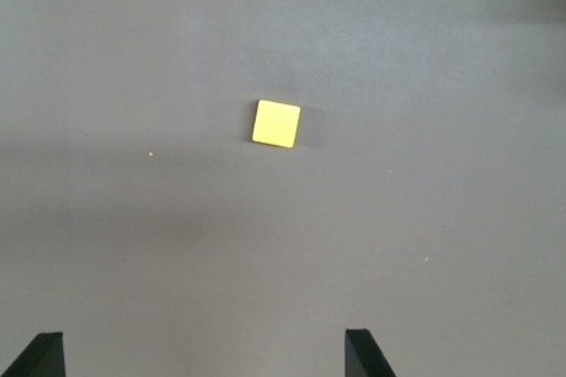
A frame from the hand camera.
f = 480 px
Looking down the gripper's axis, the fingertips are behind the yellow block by 0.410 meters.
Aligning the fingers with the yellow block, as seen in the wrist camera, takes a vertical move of 0.059 meters up.
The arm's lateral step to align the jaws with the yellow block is 0.061 meters right.
